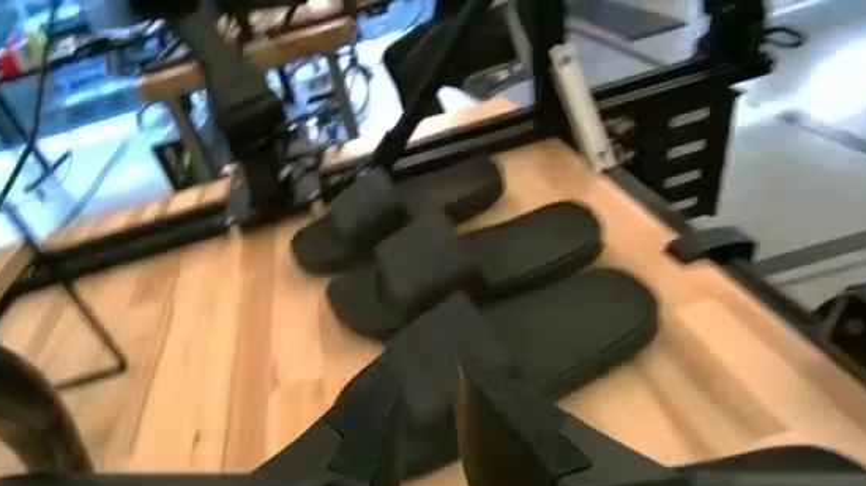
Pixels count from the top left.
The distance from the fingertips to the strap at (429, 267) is 29.1 centimeters.
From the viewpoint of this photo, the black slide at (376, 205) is 49.1 centimeters away.
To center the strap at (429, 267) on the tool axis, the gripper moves 2.3 centimeters right and 6.4 centimeters down.
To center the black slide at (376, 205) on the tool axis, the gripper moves 2.0 centimeters left and 3.7 centimeters down.
